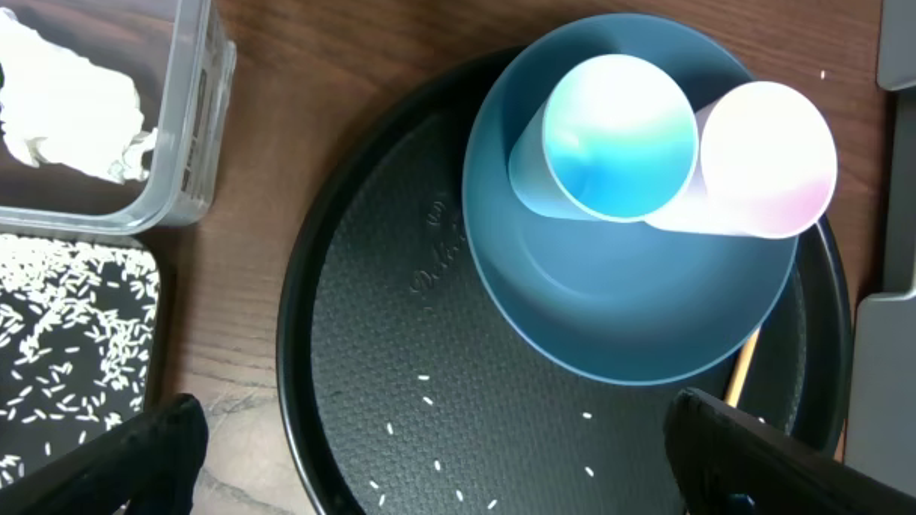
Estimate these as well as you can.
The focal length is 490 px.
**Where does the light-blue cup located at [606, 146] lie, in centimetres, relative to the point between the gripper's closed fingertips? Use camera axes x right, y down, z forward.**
(9.3, -8.8, 17.2)

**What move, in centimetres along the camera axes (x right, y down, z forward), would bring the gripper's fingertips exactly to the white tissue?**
(-17.6, -9.6, 13.8)

